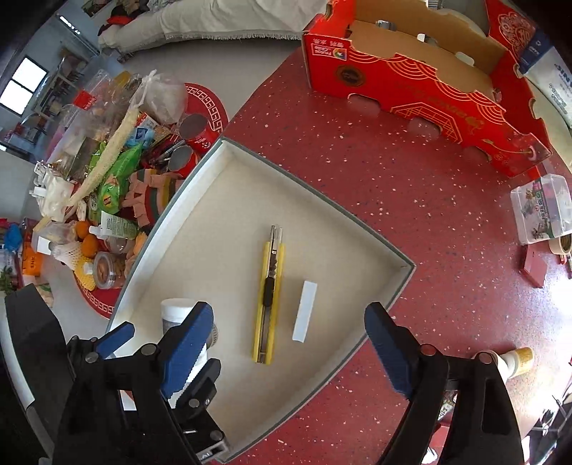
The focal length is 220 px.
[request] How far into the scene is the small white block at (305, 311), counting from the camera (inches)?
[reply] 6.5 in.
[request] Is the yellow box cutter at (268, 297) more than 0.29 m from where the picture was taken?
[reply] No.
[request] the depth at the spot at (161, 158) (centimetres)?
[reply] 45.7 cm.
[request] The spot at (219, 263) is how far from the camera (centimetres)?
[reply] 20.6 cm.
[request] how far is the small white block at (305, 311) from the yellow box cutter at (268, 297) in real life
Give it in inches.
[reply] 1.4 in.
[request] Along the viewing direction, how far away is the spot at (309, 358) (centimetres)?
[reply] 18.2 cm.
